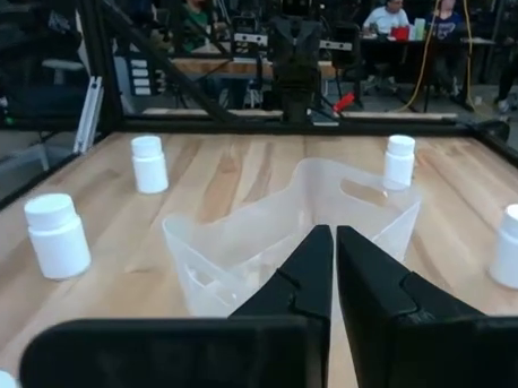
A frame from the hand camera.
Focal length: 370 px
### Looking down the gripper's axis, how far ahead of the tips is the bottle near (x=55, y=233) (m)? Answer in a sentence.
Moving straight along its axis, the tool tip reaches the level of the bottle near (x=55, y=233) after 0.190 metres.

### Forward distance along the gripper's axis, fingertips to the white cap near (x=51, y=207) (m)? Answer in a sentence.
Along the tool axis, the white cap near (x=51, y=207) sits beyond the tool tip by 0.196 metres.

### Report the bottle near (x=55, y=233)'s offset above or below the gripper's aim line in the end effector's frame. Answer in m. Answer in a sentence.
In the gripper's own frame, the vertical correction needed to align with the bottle near (x=55, y=233) is 0.099 metres down.

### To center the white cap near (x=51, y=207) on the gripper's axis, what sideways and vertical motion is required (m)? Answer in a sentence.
To line the gripper up with the white cap near (x=51, y=207) in its own frame, it should move 0.234 metres left and 0.076 metres down.

